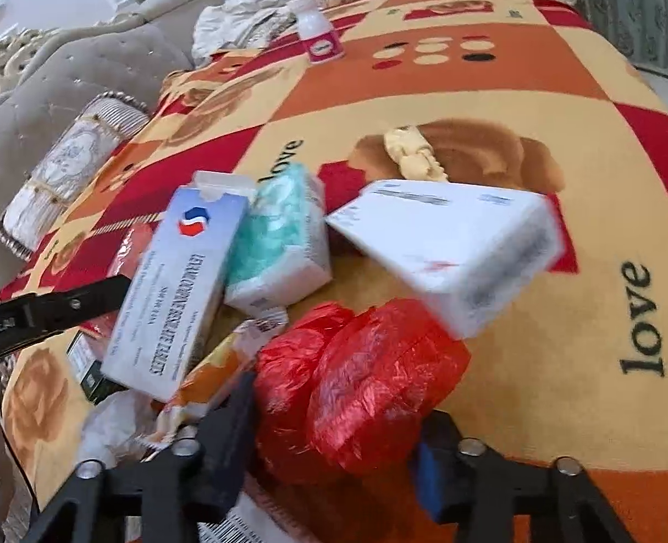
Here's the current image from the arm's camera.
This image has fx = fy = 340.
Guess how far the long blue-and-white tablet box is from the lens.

14.6 centimeters

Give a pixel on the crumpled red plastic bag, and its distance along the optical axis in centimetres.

(357, 385), 8.0 centimeters

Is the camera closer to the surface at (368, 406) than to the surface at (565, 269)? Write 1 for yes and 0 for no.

1

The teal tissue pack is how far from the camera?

15.9 centimeters

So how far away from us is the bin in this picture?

I can't see the bin here.

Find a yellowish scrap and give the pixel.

(415, 154)

